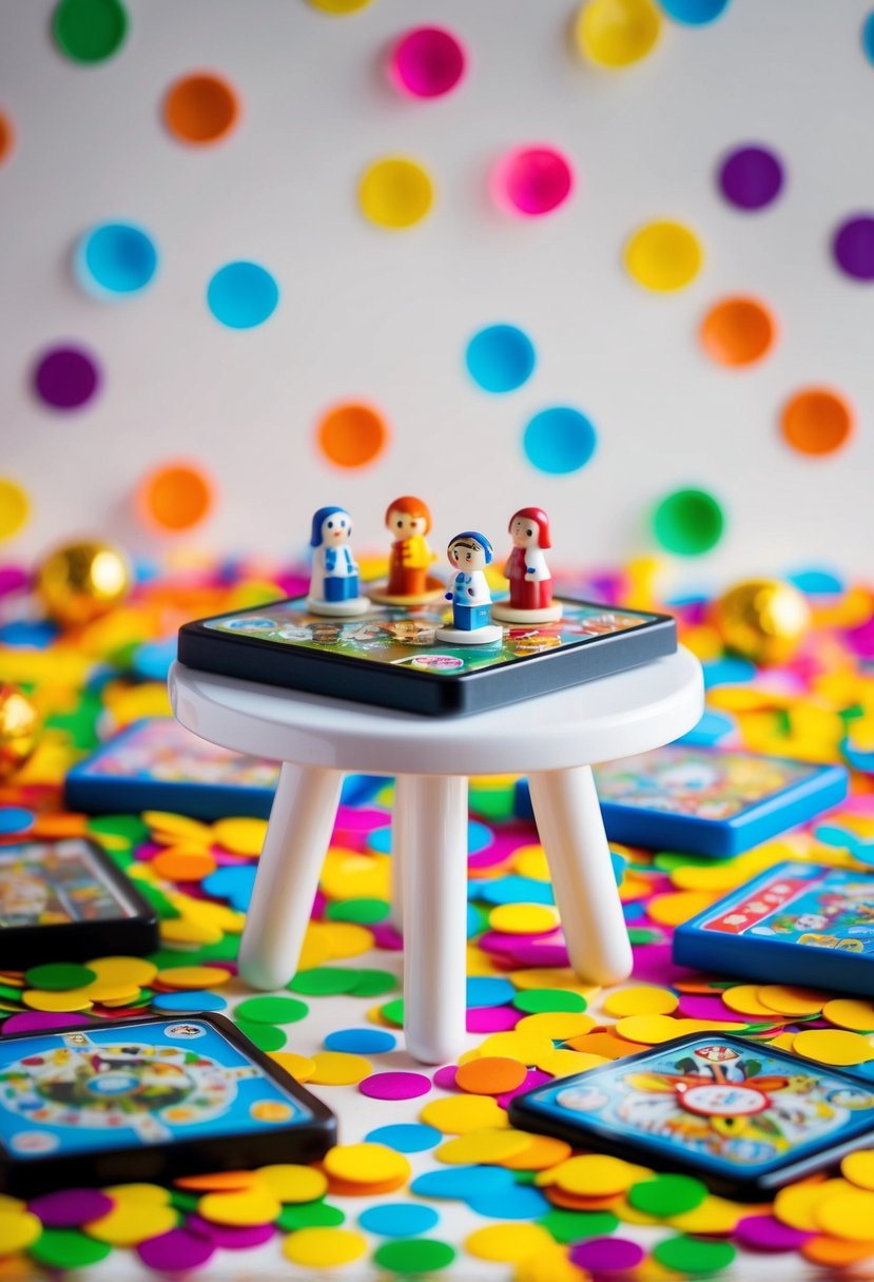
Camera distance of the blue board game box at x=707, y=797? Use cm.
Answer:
89.6 centimetres.
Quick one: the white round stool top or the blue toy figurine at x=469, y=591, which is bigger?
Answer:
The white round stool top.
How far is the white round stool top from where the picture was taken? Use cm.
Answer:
67.7 centimetres.
